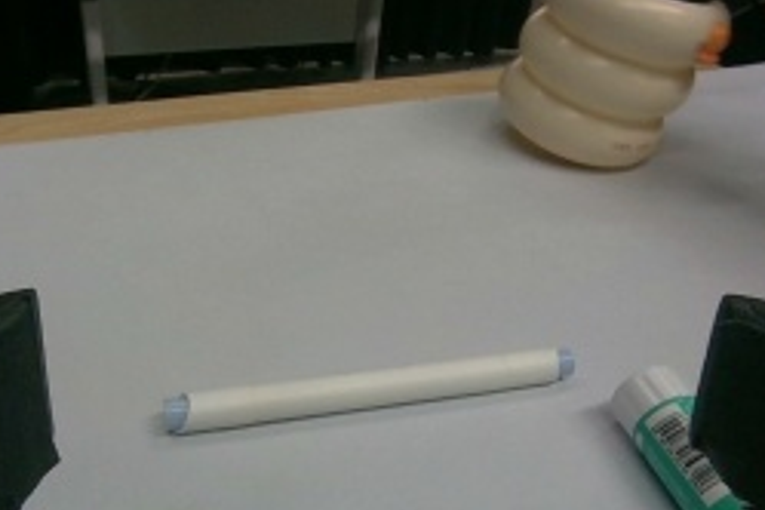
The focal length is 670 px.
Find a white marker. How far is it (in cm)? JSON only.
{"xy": [247, 407], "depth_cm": 22.0}
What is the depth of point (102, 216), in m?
0.32
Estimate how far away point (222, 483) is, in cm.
20.3
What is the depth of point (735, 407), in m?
0.08
